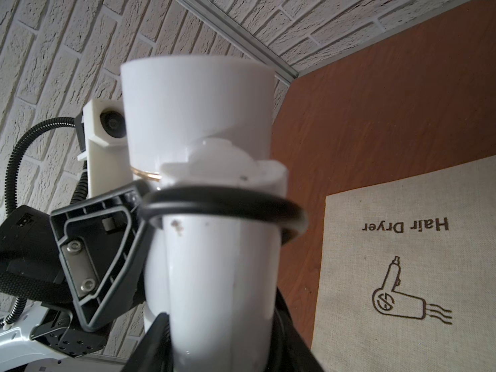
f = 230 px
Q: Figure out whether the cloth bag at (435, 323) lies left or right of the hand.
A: right
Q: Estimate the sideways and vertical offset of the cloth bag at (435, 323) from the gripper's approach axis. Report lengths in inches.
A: right by 7.9 in, down by 4.3 in
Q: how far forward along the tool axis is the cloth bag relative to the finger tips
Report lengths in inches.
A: 3.2 in
